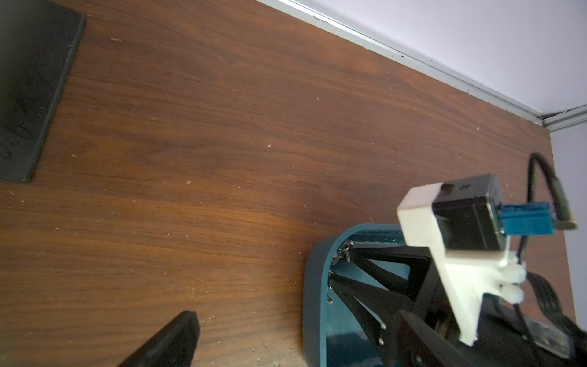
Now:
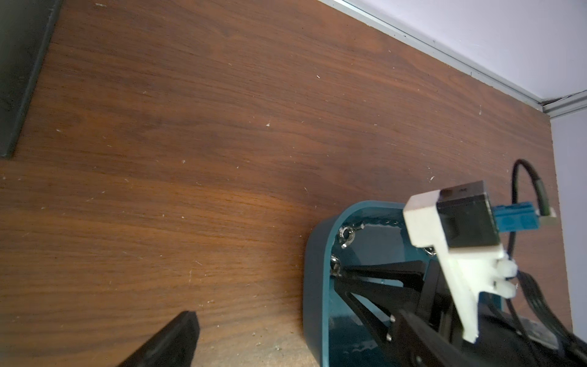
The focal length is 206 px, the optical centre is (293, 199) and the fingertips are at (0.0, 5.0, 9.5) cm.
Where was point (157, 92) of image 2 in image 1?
[165, 118]
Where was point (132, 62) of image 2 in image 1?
[143, 90]
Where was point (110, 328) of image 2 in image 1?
[115, 344]
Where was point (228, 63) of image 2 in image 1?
[232, 89]
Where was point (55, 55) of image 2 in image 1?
[73, 86]
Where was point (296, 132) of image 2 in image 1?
[296, 152]
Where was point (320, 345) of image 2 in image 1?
[318, 359]
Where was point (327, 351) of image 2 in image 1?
[324, 363]
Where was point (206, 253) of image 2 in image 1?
[208, 270]
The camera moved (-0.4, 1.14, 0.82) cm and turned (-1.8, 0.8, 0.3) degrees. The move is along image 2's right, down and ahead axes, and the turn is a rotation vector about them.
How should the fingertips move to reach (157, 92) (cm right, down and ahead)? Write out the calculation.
Same point in image 1: (165, 118)
Lens distortion: small, but non-square pixels can throw off triangulation
Depth by eye ≈ 18.9 cm
Right of the camera ≈ -12.5 cm
Down from the camera ≈ -9.2 cm
From the fingertips = (right, down, depth) - fingertips = (-12.5, -9.2, 18.9) - (0.0, 5.0, 9.5) = (-12.5, -14.2, 9.4) cm
Between the fingers? no
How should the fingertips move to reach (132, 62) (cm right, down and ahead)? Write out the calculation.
Same point in image 1: (143, 90)
Lens distortion: small
With the camera's turn undone = (143, 90) rotated by (1.8, -0.8, -0.3) degrees = (135, 81)
Shift in y = 81 - 62 = 19 px
Pixels from centre = 81 - 199 = -118 px
Depth = (focal length * move down - pixels from centre * move ahead) / shift = (206 * 1.14 - (-118) * 0.82) / 19 = (234.84 - (-96.76)) / 19 = 331.6 / 19 = 17.5 cm
Right of the camera ≈ -13.7 cm
Down from the camera ≈ -10.9 cm
From the fingertips = (right, down, depth) - fingertips = (-13.7, -10.9, 17.5) - (0.0, 5.0, 9.5) = (-13.7, -15.9, 8.0) cm
Between the fingers? no
